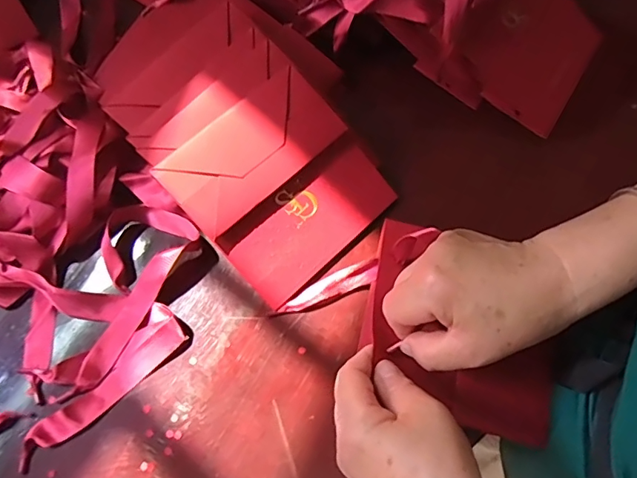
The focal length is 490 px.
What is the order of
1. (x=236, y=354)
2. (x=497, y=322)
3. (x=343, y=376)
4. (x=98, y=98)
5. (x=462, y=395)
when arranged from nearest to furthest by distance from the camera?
(x=497, y=322)
(x=343, y=376)
(x=462, y=395)
(x=236, y=354)
(x=98, y=98)

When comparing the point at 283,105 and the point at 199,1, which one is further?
the point at 199,1

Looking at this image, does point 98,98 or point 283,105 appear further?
point 98,98

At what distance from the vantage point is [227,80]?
38.9cm

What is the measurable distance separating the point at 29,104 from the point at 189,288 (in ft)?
0.70

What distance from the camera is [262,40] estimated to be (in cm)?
40.1

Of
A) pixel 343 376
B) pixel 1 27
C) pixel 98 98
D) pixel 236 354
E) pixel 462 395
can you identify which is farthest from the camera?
pixel 1 27

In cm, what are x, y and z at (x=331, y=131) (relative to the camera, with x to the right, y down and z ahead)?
(1.0, -8.5, 38.4)

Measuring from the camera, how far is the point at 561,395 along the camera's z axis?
321 millimetres

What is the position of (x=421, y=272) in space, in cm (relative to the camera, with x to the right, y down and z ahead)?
(6.0, 2.0, 28.6)

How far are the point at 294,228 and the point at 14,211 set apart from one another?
23.0 centimetres

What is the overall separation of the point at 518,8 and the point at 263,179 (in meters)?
0.29

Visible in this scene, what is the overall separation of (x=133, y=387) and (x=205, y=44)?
0.28 meters

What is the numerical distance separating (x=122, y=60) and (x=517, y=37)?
0.36 m

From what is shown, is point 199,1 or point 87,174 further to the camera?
point 199,1

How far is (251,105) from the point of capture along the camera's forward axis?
38.0 cm

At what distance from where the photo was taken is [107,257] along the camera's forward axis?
385mm

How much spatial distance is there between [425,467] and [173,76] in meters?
0.33

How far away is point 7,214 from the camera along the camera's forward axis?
39.6 cm

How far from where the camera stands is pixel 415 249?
36.3 centimetres

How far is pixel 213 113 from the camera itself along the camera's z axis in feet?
1.24

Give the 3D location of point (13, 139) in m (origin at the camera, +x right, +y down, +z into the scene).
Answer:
(-0.251, -0.082, 0.402)

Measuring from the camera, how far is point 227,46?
1.312 ft
